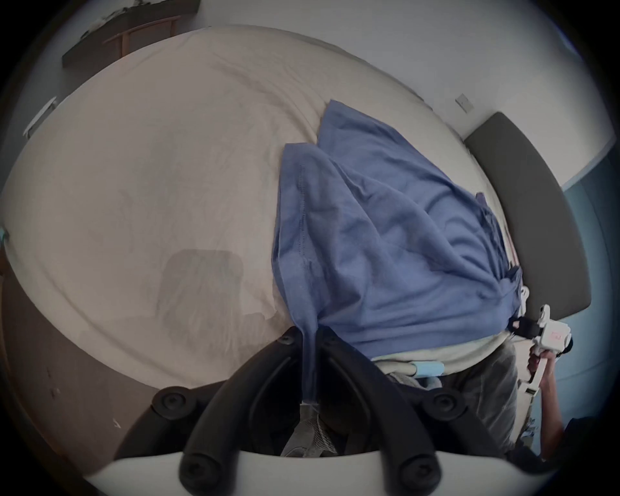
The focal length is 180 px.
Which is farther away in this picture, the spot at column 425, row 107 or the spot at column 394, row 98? the spot at column 425, row 107
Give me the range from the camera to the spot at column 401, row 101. 445 millimeters
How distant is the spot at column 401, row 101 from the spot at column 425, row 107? 499 millimeters
